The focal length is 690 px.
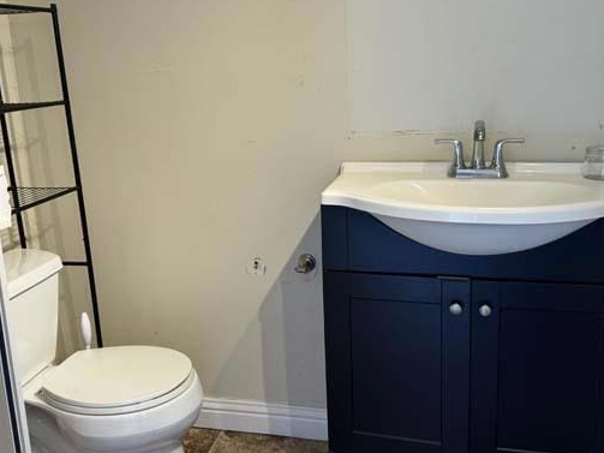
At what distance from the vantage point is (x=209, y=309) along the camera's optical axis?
2.41 meters

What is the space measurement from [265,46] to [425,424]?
1205 millimetres

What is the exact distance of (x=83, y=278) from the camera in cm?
250

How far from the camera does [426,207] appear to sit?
1.63 meters

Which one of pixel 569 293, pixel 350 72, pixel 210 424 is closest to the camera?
pixel 569 293

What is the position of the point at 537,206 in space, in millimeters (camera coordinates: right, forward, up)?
(593, 1769, 52)

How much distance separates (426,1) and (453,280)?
0.81 metres

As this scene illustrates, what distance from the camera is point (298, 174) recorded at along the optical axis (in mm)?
2214

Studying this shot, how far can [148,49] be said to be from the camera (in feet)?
7.31

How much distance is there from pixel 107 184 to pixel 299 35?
2.79 feet

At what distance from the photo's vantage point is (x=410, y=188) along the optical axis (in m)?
1.95

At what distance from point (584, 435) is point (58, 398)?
1.39 meters

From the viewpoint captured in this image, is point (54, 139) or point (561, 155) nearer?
point (561, 155)

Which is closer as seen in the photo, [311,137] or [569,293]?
[569,293]

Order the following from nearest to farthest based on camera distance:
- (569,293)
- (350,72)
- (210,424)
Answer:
(569,293) → (350,72) → (210,424)

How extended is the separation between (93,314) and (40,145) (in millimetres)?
636

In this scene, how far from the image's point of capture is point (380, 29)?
2.04 metres

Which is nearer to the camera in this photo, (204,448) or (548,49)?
(548,49)

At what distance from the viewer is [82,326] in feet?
7.00

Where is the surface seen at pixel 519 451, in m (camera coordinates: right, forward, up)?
(0.57, 1.85, -0.59)

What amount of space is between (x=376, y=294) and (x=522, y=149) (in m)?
0.63

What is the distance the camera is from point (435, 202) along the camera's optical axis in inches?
76.2

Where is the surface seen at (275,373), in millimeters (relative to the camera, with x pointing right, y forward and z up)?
(-92, 2414, -507)
